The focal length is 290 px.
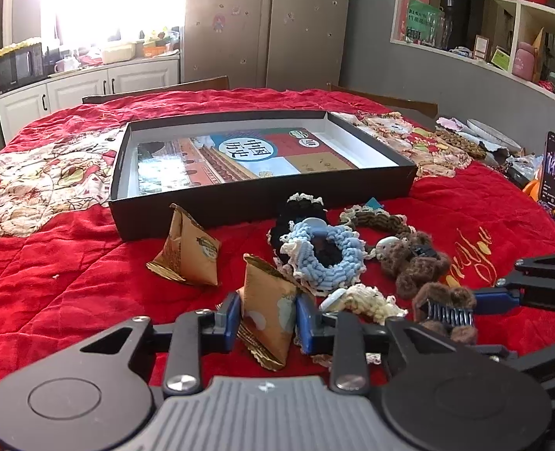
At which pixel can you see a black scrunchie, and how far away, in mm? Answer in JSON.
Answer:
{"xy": [302, 208], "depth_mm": 231}

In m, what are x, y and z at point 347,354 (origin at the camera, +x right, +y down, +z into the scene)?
(0.020, 0.036, 0.073)

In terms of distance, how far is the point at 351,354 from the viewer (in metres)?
0.072

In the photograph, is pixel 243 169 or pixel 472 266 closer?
pixel 472 266

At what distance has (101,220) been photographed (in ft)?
0.784

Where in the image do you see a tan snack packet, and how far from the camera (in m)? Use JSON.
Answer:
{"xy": [271, 305], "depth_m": 0.143}

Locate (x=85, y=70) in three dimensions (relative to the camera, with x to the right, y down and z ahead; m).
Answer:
(-1.189, -0.981, 1.318)

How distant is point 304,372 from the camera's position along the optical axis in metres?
0.146

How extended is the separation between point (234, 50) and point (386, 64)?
0.802 meters

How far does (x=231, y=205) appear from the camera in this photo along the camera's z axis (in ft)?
0.793

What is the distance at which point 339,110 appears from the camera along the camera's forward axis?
0.610m

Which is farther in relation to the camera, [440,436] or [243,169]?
[243,169]

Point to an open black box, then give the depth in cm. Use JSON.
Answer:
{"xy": [264, 204], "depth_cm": 25.4}

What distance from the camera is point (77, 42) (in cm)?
144.6

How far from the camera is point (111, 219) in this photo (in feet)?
0.793

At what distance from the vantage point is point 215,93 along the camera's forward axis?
0.641 meters

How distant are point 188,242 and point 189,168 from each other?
16.1 centimetres

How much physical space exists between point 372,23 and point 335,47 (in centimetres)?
27.8

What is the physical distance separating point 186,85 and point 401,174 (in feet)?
2.449

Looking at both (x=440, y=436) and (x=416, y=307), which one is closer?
(x=440, y=436)

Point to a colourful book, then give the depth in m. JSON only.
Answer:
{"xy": [256, 154], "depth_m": 0.366}
